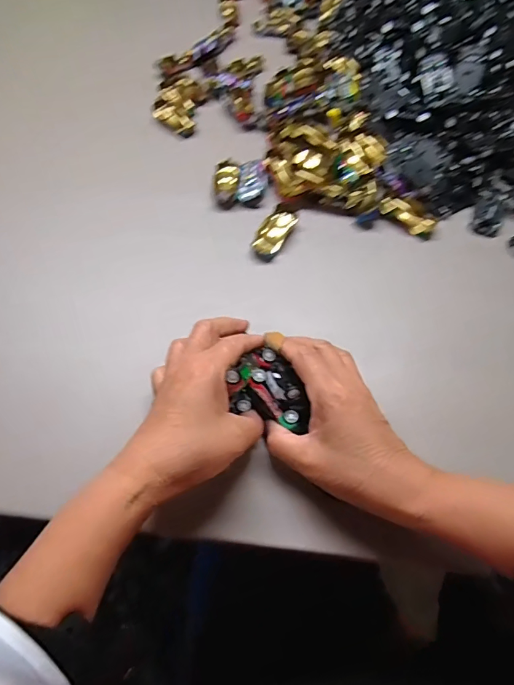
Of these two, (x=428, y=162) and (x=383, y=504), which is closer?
(x=383, y=504)

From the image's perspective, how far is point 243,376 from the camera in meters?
0.303

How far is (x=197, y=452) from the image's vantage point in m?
0.272

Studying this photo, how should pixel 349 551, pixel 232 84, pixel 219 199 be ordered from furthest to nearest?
1. pixel 232 84
2. pixel 219 199
3. pixel 349 551

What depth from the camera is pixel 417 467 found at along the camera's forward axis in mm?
281

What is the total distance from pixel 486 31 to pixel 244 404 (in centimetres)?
56.7

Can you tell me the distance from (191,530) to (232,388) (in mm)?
107

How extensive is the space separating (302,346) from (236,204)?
228mm

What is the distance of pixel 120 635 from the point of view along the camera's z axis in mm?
819

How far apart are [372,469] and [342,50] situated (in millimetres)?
622

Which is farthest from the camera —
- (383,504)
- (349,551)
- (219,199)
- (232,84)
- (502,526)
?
(232,84)

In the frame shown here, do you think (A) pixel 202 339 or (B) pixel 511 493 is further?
(A) pixel 202 339

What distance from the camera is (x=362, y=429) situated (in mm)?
283

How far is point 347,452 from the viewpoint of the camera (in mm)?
282

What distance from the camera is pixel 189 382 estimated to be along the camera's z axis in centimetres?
29.3

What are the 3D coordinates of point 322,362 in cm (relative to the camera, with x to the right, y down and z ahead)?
(4.7, 1.4, 31.6)

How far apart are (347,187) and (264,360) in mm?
256

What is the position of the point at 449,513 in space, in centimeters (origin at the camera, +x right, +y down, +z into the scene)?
(11.2, 9.9, 25.4)

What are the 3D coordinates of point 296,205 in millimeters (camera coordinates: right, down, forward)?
(41, -145, 464)

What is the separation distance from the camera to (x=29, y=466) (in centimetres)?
65.1

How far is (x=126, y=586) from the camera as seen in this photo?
859 mm

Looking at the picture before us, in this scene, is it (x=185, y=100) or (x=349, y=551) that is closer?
(x=349, y=551)

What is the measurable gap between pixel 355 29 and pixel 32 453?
78.9cm
